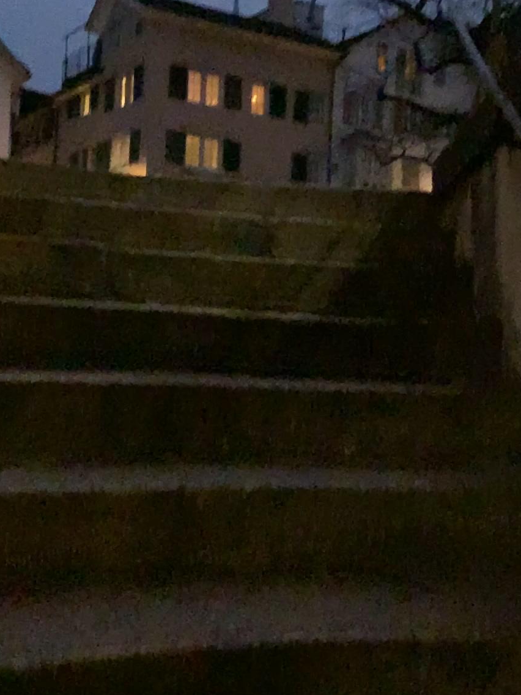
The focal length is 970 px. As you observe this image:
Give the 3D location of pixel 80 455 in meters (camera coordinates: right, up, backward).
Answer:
(-0.36, -0.22, -1.98)

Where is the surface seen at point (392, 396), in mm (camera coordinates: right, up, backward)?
(318, -115, -2383)

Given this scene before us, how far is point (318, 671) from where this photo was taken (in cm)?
155

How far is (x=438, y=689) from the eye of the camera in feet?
5.21

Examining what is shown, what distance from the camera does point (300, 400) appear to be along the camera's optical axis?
232cm

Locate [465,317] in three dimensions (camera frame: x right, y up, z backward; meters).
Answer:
(0.57, 0.08, -2.73)

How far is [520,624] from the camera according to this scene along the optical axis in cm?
177

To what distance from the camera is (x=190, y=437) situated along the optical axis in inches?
84.1

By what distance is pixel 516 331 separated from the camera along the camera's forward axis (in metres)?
2.41

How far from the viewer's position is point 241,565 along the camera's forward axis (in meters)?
1.83

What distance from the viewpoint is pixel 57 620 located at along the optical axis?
160 cm

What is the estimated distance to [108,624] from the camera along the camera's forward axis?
5.26 feet

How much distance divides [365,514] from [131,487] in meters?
0.46
